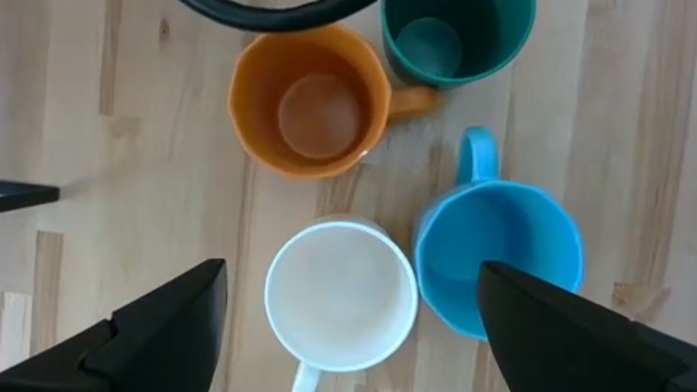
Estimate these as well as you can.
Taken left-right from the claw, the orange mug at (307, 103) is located 1.4 centimetres to the left.
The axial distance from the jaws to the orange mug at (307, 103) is 25.2 centimetres.
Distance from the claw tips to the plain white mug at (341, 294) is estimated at 22.3 centimetres.
